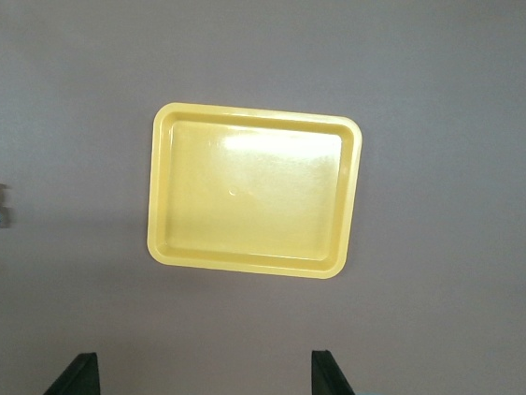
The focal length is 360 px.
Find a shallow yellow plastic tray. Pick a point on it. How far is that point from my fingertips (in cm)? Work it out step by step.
Where the fingertips would meet: pixel (205, 358), depth ≈ 16.4 cm
Shallow yellow plastic tray: pixel (252, 186), depth ≈ 61.3 cm
Forward = object depth − fingertip depth = 61.3 − 16.4 = 44.9 cm
Right of the fingertips ≈ 5.0 cm
Down from the fingertips ≈ -12.6 cm
Straight-line distance = √(forward² + right² + down²) = √(44.9² + 5.0² + (-12.6)²) = 46.9 cm
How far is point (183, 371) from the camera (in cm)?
66.5
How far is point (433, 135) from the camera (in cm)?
58.7
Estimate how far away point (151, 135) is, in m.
0.606
